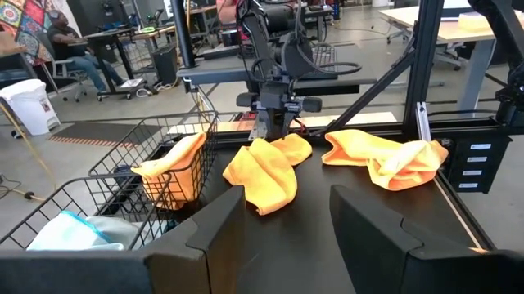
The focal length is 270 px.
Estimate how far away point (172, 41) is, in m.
5.098
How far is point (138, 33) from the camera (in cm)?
440.7
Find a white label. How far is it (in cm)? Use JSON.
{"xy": [476, 146], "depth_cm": 69.2}
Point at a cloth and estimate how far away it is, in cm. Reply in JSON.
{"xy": [403, 164], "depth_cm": 53.7}
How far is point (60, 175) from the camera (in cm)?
243.5
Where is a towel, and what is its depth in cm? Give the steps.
Position in the image: (181, 193)
Opposite edges: (168, 152), (195, 198)
Size in the image = √((195 − 168)² + (198 − 152)²) = 53 px
Actual size ≈ 11.4 cm
Distance from the camera = focal length × actual size / size in the image = 270 × 11.4 / 53 = 58.1 cm
